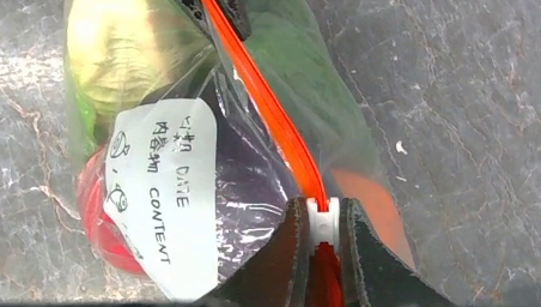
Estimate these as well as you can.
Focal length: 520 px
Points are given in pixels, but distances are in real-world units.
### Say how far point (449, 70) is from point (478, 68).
Approximately 23 mm.

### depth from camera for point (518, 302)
Approximately 370 mm.

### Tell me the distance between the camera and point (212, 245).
Approximately 163 mm.

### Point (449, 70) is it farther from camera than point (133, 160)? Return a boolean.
True

